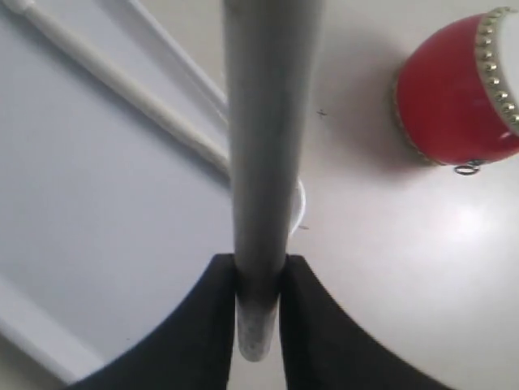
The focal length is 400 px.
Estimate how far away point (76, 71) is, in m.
0.262
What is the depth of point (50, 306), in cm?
22.4
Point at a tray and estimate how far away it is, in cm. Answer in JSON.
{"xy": [98, 244], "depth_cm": 24.3}
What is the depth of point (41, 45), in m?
0.255
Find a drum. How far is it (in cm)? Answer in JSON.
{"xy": [462, 90], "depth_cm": 32.5}
